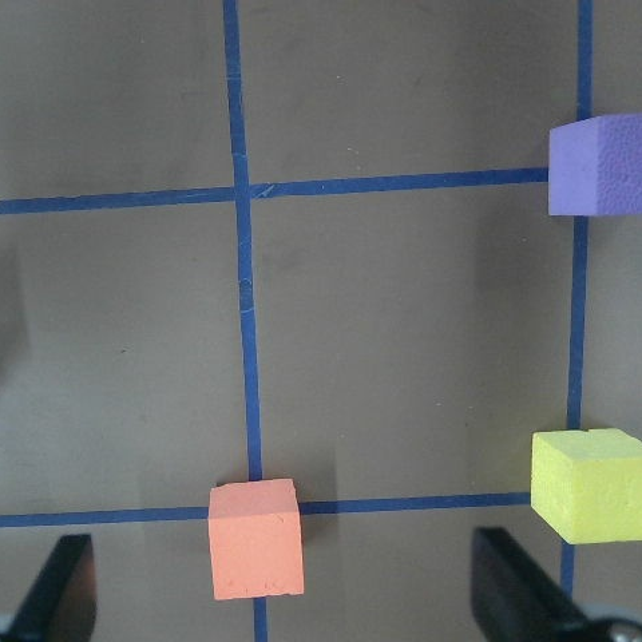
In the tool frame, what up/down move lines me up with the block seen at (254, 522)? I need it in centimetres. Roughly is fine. down: 10
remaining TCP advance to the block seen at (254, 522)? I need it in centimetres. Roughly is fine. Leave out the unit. 24
